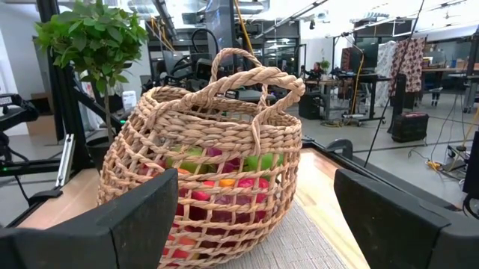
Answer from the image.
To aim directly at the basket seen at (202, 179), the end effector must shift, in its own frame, down.
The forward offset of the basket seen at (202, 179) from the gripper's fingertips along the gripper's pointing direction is 14 centimetres.
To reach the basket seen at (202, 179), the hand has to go left.
